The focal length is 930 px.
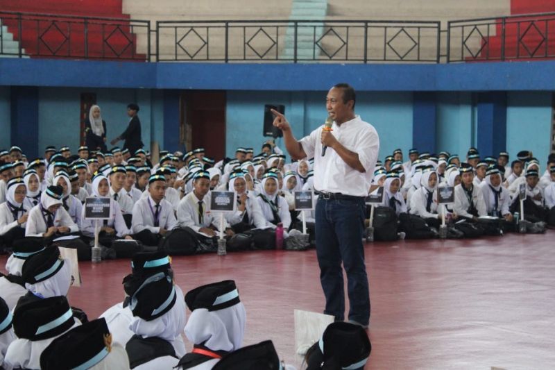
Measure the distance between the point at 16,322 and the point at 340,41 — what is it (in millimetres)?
19496

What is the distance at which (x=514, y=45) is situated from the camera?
22234 millimetres

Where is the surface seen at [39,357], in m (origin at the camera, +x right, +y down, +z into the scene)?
(-1.10, 0.80, 4.29)

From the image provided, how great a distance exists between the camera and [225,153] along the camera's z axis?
23.8m

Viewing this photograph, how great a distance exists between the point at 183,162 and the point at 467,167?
6.16 m

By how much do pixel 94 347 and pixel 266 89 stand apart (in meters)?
18.3

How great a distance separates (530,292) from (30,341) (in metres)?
6.03

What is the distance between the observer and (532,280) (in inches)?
390

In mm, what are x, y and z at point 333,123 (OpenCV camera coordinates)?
(423, -463, 7012)

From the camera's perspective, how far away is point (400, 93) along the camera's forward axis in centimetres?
2272

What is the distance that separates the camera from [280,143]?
923 inches

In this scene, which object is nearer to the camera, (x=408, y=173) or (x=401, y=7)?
(x=408, y=173)

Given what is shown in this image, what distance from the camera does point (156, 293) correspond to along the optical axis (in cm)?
491

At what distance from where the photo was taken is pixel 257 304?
8.41 metres

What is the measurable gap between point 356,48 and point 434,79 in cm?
241

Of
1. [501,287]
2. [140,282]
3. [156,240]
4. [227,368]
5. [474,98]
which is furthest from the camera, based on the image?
[474,98]

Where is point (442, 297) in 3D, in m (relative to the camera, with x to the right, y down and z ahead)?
(1.57, 1.07, 8.84)

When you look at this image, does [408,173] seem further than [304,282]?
Yes

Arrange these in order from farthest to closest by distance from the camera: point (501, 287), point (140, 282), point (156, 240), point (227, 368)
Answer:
point (156, 240), point (501, 287), point (140, 282), point (227, 368)

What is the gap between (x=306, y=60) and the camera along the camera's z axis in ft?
73.8

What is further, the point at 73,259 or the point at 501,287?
the point at 501,287

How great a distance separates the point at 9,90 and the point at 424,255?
13402 mm

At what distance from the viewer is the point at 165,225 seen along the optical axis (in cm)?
1221
